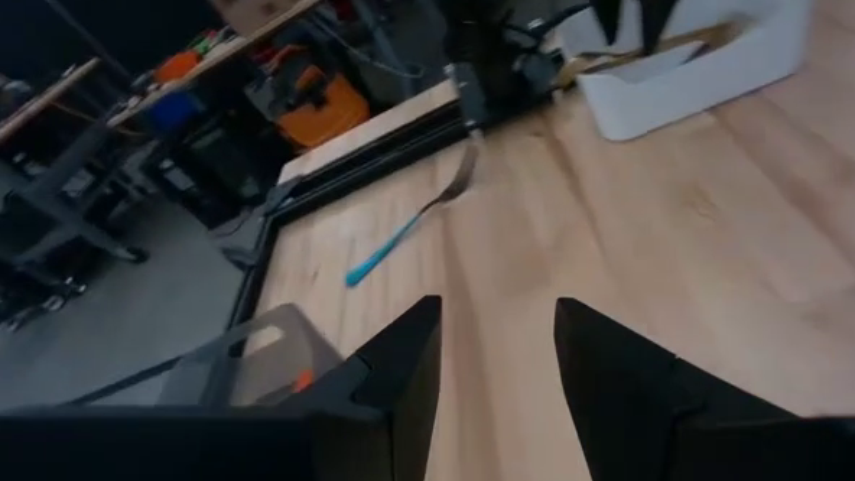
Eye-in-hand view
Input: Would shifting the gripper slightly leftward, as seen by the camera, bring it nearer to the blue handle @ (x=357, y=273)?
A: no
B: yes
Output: B
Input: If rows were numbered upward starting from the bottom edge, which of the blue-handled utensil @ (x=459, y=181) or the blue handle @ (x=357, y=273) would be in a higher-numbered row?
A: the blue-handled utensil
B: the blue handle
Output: A
